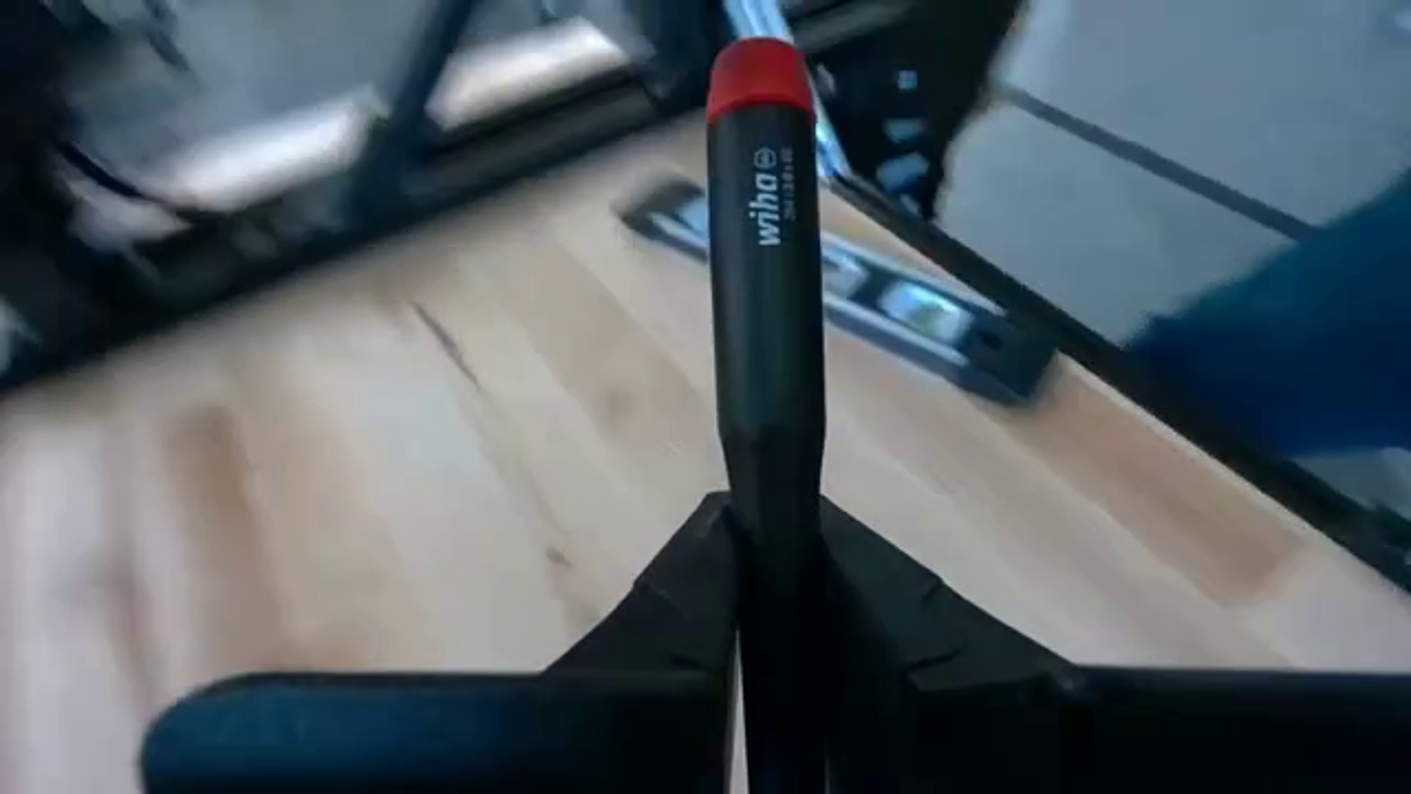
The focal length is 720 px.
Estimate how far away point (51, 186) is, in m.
0.316
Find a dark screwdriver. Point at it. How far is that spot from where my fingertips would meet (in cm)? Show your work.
Where the fingertips would meet: at (776, 527), depth: about 11.0 cm
Dark screwdriver: at (766, 256), depth: about 9.1 cm
Forward = object depth - fingertip depth = 9.1 - 11.0 = -1.9 cm
Right of the fingertips: about -0.3 cm
Down from the fingertips: about -3.8 cm
Total distance = sqrt(forward^2 + right^2 + down^2) = sqrt((-1.9)^2 + (-0.3)^2 + (-3.8)^2) = 4.3 cm
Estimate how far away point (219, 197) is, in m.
0.402
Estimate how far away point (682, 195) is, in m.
0.383
